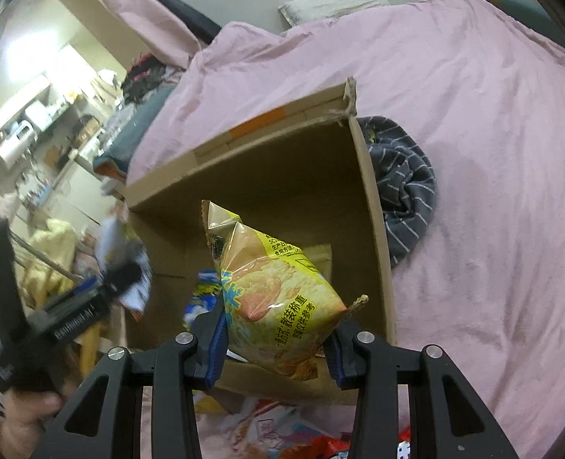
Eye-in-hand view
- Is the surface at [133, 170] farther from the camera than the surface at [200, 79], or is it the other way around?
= surface at [200, 79]
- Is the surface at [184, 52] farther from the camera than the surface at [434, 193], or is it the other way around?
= surface at [184, 52]
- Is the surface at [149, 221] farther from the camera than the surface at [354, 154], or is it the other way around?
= surface at [149, 221]
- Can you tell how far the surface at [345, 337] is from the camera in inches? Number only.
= 3.1
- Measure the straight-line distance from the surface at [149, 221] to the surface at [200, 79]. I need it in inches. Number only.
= 22.6
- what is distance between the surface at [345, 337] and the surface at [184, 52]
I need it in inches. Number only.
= 43.8
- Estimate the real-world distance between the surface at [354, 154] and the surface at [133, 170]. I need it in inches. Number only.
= 19.1
